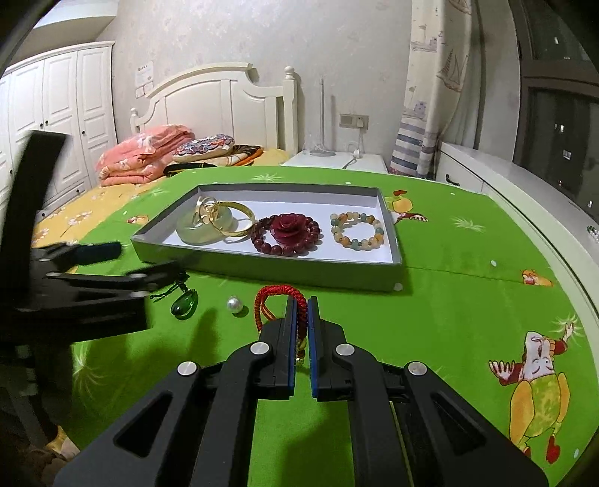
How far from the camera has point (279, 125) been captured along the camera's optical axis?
4.345 feet

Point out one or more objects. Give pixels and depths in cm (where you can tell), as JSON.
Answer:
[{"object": "pale mixed-bead bracelet", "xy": [358, 228]}, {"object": "red carved rose", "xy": [286, 234], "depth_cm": 24.8}, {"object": "pale green jade disc", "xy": [200, 228], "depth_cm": 25.9}, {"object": "gold bangle", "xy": [232, 220]}]

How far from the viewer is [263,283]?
0.209m

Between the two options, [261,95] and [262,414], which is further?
[261,95]

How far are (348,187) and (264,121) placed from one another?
1271mm

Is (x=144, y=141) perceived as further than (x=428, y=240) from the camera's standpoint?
Yes

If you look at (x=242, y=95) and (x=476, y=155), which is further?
(x=242, y=95)

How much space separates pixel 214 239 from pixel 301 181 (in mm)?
231

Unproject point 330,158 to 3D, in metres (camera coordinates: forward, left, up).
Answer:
(1.196, -0.156, 0.488)

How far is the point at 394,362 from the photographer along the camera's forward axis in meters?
0.138

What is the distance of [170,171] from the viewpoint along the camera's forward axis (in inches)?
44.97

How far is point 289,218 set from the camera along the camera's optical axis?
0.254 metres

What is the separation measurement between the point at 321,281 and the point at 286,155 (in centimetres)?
126.1

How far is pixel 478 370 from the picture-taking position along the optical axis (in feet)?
0.382

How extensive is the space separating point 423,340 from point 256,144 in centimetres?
153.0

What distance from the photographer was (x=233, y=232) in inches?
10.95

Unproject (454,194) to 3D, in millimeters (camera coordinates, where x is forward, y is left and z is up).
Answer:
(389, -312, 109)

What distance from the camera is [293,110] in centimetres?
123.4
